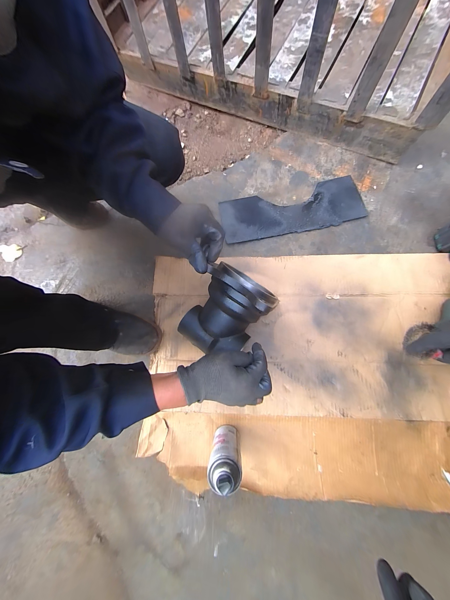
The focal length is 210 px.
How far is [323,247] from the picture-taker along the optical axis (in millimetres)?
566

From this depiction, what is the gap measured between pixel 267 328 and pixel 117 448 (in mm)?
457

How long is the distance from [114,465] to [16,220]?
79.8cm

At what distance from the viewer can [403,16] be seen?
1.230 feet

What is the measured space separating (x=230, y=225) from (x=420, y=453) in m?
0.703

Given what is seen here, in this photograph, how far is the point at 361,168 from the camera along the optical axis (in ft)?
2.035

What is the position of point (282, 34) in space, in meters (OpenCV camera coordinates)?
(0.178, -0.819, 0.635)

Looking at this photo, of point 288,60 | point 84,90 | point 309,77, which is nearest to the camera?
point 84,90

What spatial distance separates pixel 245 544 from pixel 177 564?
0.149m

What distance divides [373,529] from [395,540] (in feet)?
0.183

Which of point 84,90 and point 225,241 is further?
point 225,241

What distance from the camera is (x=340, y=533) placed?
1.414ft

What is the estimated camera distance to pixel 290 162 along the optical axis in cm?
63.6

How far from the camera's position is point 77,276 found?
23.68 inches

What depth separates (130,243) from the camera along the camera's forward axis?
614 millimetres

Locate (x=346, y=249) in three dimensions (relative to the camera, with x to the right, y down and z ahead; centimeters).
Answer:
(32.9, -13.8, 56.0)

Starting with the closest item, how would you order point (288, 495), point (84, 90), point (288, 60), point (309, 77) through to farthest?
point (84, 90) → point (288, 495) → point (309, 77) → point (288, 60)

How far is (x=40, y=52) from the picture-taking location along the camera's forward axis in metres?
0.183

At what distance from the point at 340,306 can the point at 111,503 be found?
2.330ft

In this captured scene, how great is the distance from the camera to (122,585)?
42.1 cm

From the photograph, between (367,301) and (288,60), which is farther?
(288,60)

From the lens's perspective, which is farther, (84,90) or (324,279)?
(324,279)

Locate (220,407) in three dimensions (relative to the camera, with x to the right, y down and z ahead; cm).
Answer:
(-1.2, 25.0, 47.7)
